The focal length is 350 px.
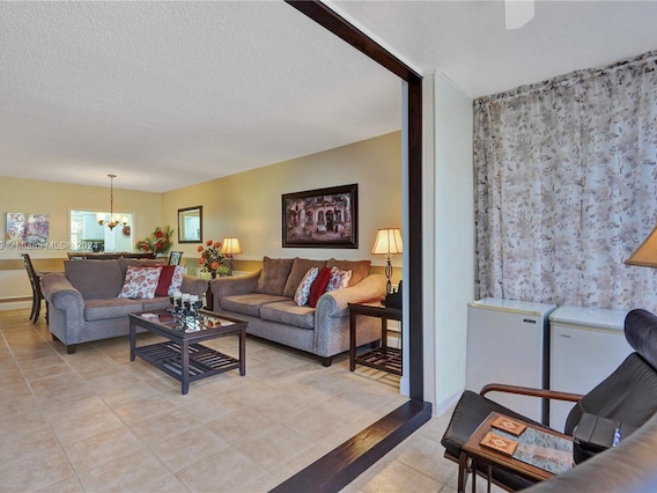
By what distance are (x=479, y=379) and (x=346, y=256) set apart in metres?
2.19

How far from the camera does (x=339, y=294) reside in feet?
11.1

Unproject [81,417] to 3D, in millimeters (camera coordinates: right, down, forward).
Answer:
(-1677, 1156, 2353)

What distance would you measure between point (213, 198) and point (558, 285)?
5.68 m

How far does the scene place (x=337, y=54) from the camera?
2.36 metres

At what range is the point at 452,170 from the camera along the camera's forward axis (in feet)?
8.84

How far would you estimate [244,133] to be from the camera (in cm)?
397

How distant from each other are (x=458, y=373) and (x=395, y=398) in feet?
1.79

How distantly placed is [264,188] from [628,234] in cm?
445

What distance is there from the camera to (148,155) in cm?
490

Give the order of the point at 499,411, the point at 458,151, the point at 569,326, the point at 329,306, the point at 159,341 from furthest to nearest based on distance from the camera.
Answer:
1. the point at 159,341
2. the point at 329,306
3. the point at 458,151
4. the point at 569,326
5. the point at 499,411

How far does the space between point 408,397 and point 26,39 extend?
138 inches

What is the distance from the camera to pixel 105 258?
6.29 m

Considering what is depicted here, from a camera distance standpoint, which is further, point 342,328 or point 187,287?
point 187,287

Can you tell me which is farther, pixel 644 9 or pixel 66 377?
pixel 66 377

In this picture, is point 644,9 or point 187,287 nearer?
point 644,9

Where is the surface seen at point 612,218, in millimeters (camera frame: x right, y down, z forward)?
(1914, -192, 2430)

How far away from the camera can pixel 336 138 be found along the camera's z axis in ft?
13.5

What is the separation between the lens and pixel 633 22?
1986 millimetres

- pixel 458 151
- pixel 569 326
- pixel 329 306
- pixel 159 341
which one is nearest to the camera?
pixel 569 326

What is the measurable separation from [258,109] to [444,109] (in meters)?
1.68

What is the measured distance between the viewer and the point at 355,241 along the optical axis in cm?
429

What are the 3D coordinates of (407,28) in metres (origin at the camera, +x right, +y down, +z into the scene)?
(0.45, -1.24, 2.02)
